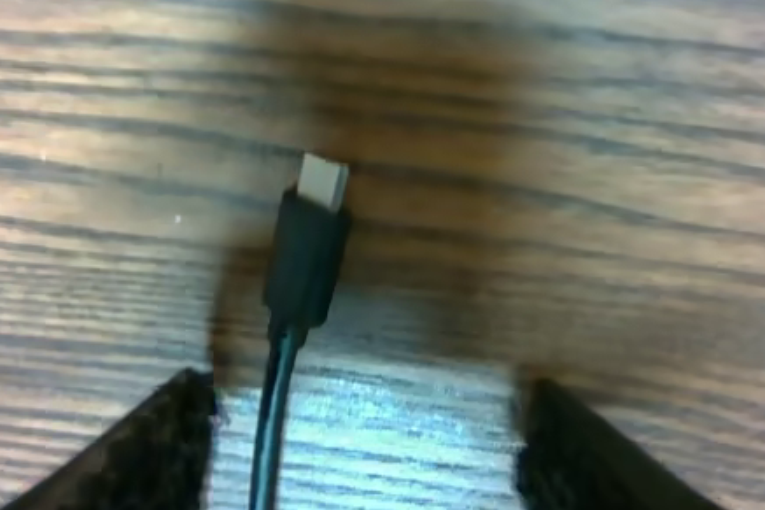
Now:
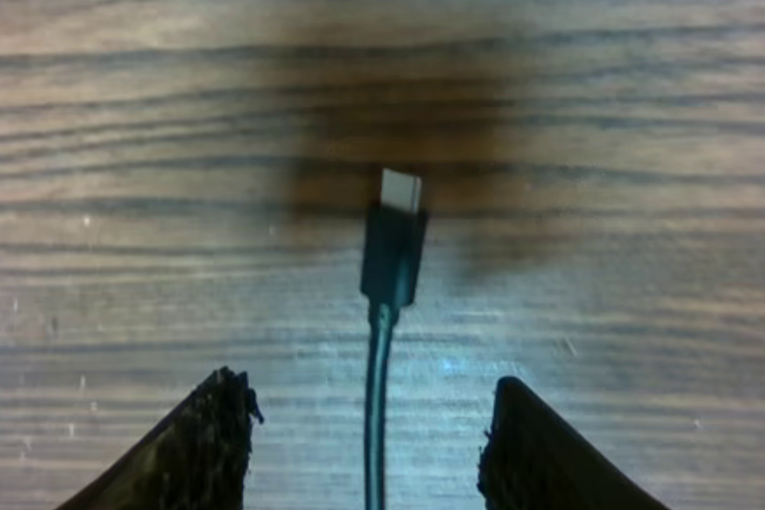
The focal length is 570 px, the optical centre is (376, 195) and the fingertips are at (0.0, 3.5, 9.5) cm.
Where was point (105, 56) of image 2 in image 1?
out of view
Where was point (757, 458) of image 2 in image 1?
out of view
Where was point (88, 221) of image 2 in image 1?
out of view
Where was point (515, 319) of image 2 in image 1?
[459, 367]
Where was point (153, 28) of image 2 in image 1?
out of view
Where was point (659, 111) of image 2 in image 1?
[662, 140]
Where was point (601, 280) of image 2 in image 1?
[567, 334]
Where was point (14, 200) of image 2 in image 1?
out of view
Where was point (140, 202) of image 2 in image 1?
[20, 162]
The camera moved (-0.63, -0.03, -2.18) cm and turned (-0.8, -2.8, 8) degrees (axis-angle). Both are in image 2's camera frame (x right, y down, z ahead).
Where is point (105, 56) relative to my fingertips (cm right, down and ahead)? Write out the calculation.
Match in image 1: out of view, so can't triangulate
Estimated depth ≈ 11.5 cm
Right of the camera = (x - centre x) × depth / focal length = (105 - 376) × 11.5 / 570 = -5.5 cm
Down from the camera = (y - centre y) × depth / focal length = (56 - 195) × 11.5 / 570 = -2.8 cm
Offset = (right, down, depth) - fingertips = (-5.5, -2.8, 11.5) - (0.0, 3.5, 9.5) = (-5.5, -6.3, 2.0) cm
Between the fingers? no
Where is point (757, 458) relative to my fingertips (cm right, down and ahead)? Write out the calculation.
Match in image 1: out of view, so can't triangulate
Estimated depth ≈ 12.7 cm
Right of the camera = (x - centre x) × depth / focal length = (757 - 376) × 12.7 / 570 = 8.5 cm
Down from the camera = (y - centre y) × depth / focal length = (458 - 195) × 12.7 / 570 = 5.9 cm
Offset = (right, down, depth) - fingertips = (8.5, 5.9, 12.7) - (0.0, 3.5, 9.5) = (8.5, 2.4, 3.2) cm
Between the fingers? no
